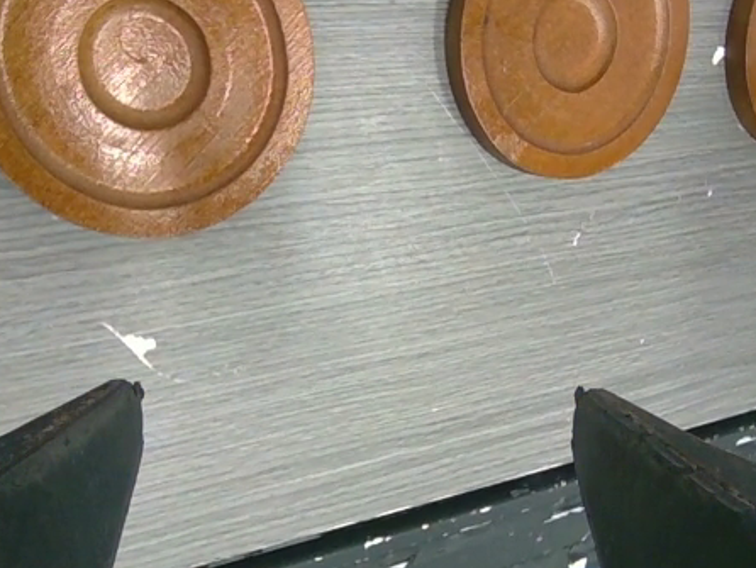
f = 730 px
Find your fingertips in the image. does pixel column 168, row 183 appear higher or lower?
Higher
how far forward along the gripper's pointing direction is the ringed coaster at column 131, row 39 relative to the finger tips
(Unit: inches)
4.9 inches
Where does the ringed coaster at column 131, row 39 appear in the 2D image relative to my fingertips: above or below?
Above
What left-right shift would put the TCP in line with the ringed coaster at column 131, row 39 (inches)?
Left by 2.8 inches
